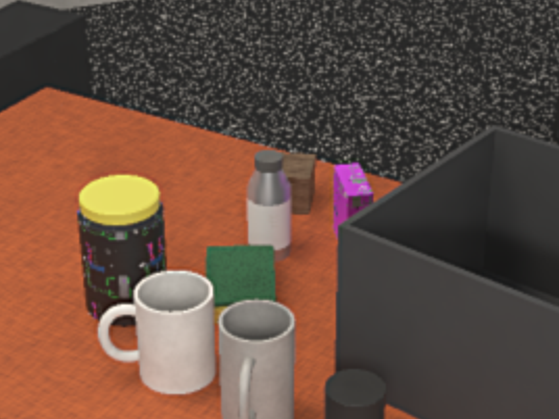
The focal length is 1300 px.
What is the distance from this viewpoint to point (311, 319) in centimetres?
133.4

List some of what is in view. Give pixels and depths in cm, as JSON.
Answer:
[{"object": "cylinder", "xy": [355, 411], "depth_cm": 112.7}, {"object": "mug", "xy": [169, 338], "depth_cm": 119.5}]

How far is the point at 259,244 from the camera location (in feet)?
4.669

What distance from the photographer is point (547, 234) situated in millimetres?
1340

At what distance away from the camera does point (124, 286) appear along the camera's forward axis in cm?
129.2

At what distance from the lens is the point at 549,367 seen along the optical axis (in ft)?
3.516

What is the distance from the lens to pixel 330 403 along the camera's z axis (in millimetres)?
1137
